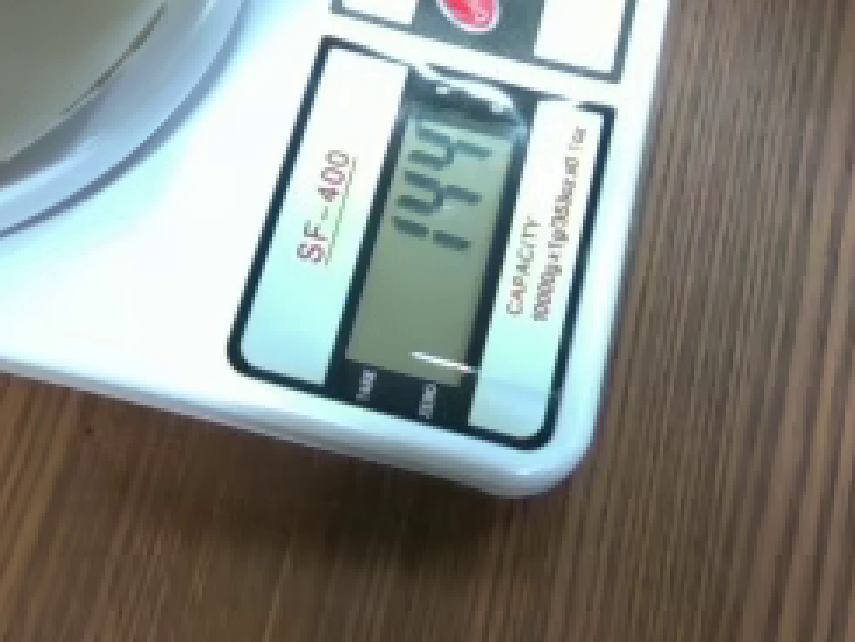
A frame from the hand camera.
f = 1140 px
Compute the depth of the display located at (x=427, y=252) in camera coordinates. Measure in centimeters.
19.8 centimeters
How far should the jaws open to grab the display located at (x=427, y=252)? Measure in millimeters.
19 millimeters
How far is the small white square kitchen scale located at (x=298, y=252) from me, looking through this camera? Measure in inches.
7.8 inches
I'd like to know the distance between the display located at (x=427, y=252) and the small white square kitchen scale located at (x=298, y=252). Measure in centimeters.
2.3 centimeters
